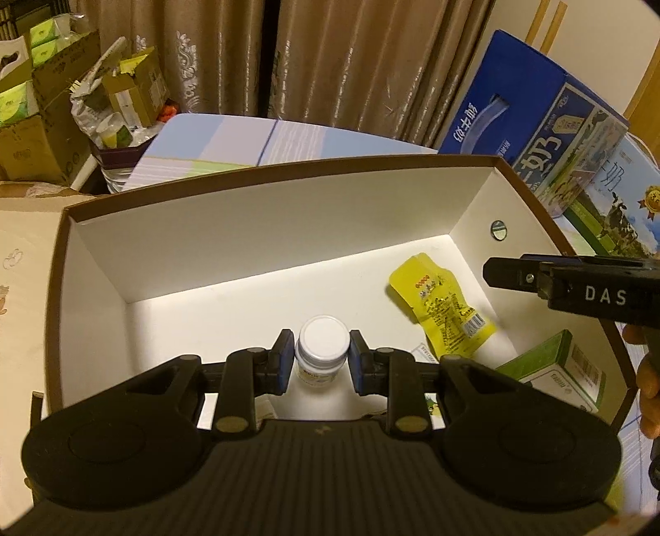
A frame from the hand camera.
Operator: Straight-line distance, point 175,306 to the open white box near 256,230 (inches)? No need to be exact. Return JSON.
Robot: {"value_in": 4}
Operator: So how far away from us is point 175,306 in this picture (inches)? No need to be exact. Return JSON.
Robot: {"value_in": 9}
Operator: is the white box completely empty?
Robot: no, there are a few items inside it.
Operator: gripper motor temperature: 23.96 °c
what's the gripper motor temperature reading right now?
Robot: the gripper motor is reading 23.96 °c.
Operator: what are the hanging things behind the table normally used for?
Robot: they're curtains, normally used to cover a window and block light or give privacy.
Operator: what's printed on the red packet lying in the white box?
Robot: the packet in the box is actually yellow, not red.
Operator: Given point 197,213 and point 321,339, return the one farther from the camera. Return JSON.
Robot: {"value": "point 197,213"}
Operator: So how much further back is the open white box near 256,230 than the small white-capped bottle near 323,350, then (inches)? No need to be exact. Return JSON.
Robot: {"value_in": 3}
